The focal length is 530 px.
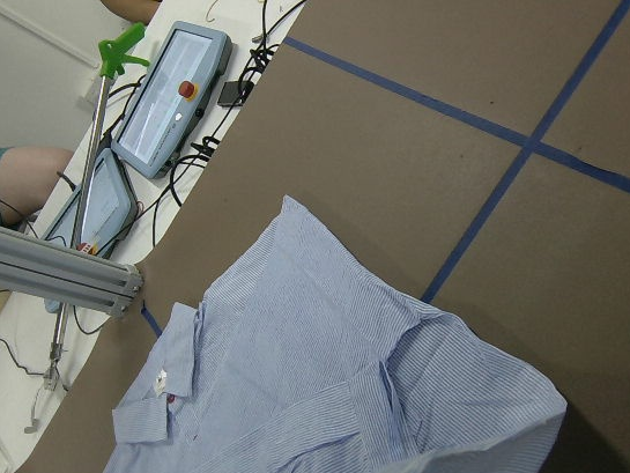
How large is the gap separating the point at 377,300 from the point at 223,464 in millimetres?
235

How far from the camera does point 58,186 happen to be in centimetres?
129.9

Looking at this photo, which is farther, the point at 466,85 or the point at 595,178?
the point at 466,85

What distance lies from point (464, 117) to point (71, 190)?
3.392ft

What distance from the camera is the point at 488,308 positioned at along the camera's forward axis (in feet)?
1.363

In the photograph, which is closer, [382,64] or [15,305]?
[382,64]

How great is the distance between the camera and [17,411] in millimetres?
1075

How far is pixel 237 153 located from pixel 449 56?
301mm

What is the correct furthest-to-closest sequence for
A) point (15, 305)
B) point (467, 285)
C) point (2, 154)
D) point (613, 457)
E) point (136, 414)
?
1. point (2, 154)
2. point (15, 305)
3. point (136, 414)
4. point (467, 285)
5. point (613, 457)

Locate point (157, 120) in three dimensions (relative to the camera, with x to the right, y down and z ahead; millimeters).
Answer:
(-300, -221, 1032)

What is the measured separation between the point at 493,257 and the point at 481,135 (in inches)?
4.53

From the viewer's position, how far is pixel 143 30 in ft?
3.891

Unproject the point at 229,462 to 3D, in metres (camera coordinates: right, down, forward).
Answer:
(-0.085, 0.224, 0.532)

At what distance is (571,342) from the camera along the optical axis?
0.368 meters

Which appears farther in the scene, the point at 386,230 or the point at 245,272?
the point at 245,272

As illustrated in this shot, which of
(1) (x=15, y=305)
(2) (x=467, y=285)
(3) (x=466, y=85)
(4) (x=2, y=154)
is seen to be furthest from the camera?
(4) (x=2, y=154)

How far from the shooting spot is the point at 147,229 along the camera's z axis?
988 mm

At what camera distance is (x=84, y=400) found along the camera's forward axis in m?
0.742

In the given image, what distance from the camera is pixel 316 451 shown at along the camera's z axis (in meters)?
0.466

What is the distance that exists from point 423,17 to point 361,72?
8.7 centimetres

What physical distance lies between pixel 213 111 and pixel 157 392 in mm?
524

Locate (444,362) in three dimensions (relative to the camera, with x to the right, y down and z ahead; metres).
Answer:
(0.103, 0.100, 0.422)

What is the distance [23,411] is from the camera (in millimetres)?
1061
